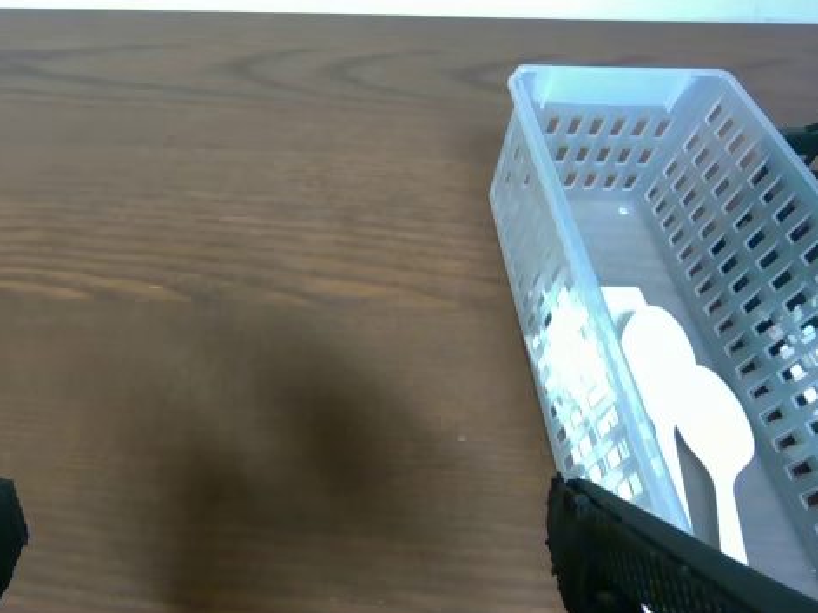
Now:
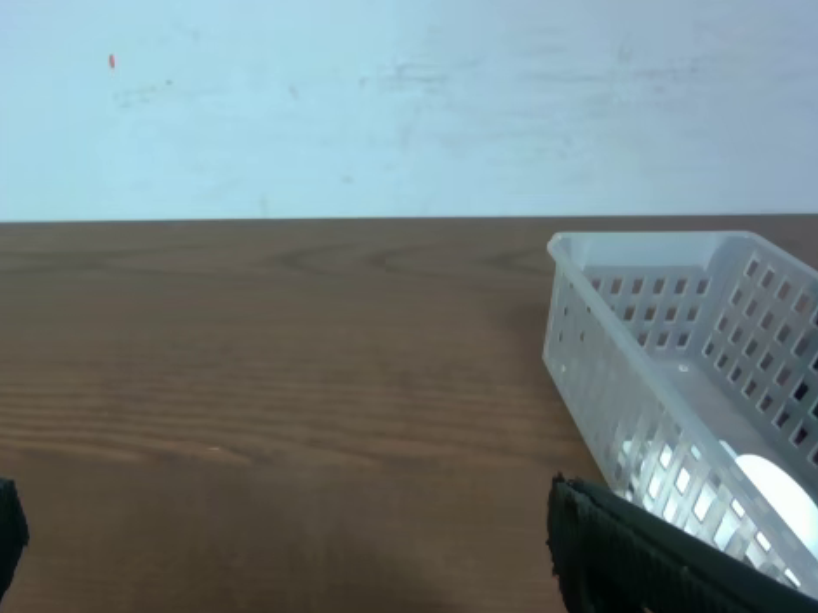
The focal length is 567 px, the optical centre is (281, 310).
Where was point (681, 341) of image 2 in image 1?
[628, 182]
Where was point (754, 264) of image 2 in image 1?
[717, 110]
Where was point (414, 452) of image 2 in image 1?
[348, 292]
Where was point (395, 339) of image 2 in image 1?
[344, 169]
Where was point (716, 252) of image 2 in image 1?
[684, 93]
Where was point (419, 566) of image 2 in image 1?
[339, 401]
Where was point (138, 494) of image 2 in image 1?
[82, 332]
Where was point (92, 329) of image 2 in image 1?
[27, 150]
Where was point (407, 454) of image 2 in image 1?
[341, 294]
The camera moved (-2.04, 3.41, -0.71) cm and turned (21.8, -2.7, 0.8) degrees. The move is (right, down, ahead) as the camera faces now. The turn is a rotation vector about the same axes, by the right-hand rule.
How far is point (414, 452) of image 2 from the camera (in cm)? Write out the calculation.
In image 1: (348, 292)
Lens distortion: small
With the camera's turn undone = (348, 292) rotated by (-21.8, 2.7, -0.8) degrees = (382, 516)
Parallax in y = 516 - 452 = 64 px
Pixels from centre = 516 - 310 = 206 px
Depth = (focal length · move down - pixels from centre · move ahead) / parallax = (567 · 3.41 - 206 · (-0.71)) / 64 = (1933.47 - (-146.26)) / 64 = 2079.73 / 64 = 32.5 cm
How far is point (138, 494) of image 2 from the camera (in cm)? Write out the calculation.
In image 1: (82, 332)
Lens distortion: small
With the camera's turn undone = (82, 332) rotated by (-21.8, 2.7, -0.8) degrees = (97, 563)
Parallax in y = 563 - 494 = 69 px
Pixels from centre = 563 - 310 = 253 px
Depth = (focal length · move down - pixels from centre · move ahead) / parallax = (567 · 3.41 - 253 · (-0.71)) / 69 = (1933.47 - (-179.63)) / 69 = 2113.1 / 69 = 30.6 cm
